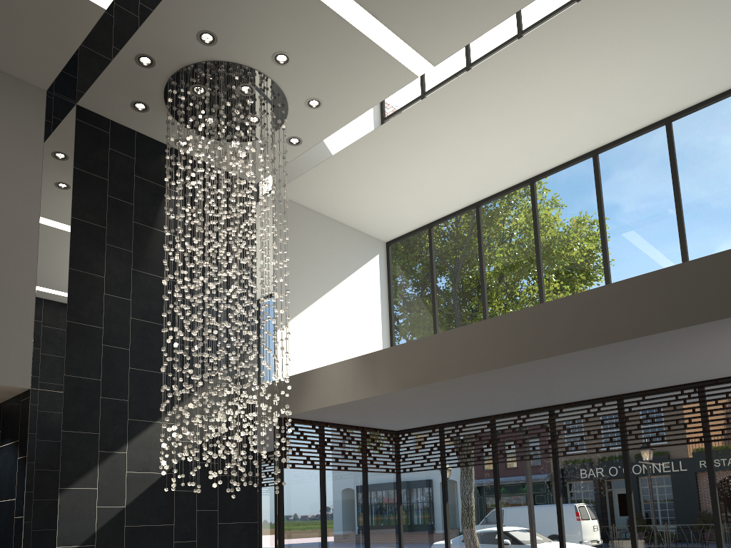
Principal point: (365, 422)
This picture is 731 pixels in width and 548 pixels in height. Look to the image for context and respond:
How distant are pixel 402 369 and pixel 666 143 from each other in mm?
4124

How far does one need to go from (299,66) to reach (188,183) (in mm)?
1623

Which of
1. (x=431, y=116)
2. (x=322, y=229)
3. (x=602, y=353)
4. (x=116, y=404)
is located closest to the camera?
(x=602, y=353)

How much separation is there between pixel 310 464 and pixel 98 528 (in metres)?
2.81

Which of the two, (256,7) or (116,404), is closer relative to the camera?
(256,7)

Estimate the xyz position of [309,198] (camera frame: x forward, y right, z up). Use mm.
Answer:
(8635, -786, 3131)

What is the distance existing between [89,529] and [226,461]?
5.73ft

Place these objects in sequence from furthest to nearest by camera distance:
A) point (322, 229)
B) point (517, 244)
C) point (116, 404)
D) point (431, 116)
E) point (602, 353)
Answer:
point (322, 229) > point (517, 244) > point (431, 116) > point (116, 404) > point (602, 353)

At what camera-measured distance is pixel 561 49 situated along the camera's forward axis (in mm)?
6021

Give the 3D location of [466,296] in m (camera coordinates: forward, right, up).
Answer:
(8.89, 1.46, 1.81)

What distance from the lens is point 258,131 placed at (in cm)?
711

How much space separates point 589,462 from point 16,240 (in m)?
6.62

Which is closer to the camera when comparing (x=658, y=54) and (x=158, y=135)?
(x=658, y=54)

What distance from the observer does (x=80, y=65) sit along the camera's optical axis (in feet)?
19.7

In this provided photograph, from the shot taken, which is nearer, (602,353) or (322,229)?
(602,353)

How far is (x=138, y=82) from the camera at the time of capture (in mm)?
6267

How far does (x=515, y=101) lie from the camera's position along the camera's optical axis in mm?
6757

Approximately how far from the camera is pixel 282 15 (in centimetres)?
550

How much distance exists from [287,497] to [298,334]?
2.23 meters

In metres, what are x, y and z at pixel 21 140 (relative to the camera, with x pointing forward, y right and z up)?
(6.10, -3.40, 2.78)

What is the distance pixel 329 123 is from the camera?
7.02 meters

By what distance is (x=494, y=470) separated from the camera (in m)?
8.28

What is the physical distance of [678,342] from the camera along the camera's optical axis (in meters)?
5.02
